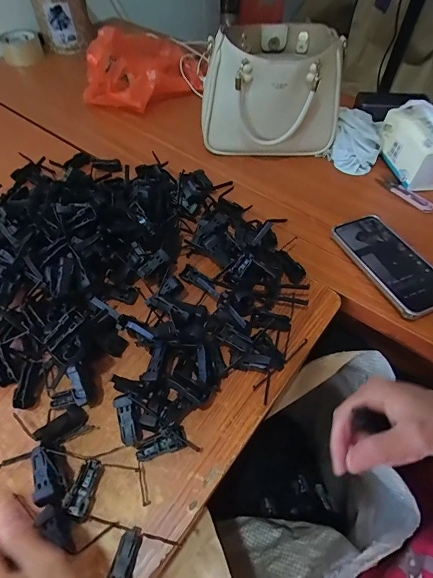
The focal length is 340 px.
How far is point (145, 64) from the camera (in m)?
0.668
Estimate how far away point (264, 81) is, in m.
0.514
